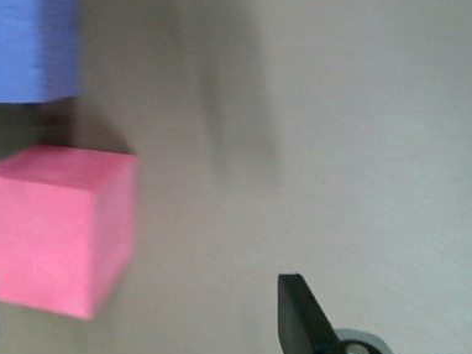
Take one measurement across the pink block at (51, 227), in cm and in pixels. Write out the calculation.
True size ≈ 8.3 cm
Endpoints: (46, 311), (57, 147)
Size in the image = √((57 − 46)² + (311 − 147)²) = 164 px
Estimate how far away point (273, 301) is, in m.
0.25
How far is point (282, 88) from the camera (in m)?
0.24
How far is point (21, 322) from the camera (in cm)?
28.2
